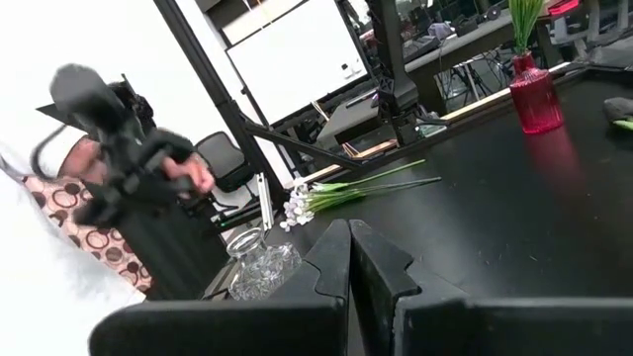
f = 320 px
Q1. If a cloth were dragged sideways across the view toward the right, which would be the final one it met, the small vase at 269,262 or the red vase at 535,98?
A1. the red vase

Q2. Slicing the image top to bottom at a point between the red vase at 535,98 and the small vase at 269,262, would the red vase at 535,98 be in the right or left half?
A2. right

